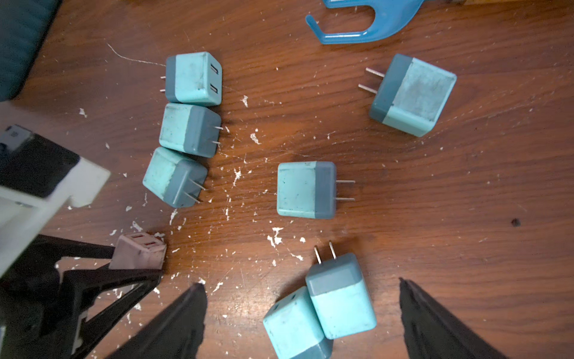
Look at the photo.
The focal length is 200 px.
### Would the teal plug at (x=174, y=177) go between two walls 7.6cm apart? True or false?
true

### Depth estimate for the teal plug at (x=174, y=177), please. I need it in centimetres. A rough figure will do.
19

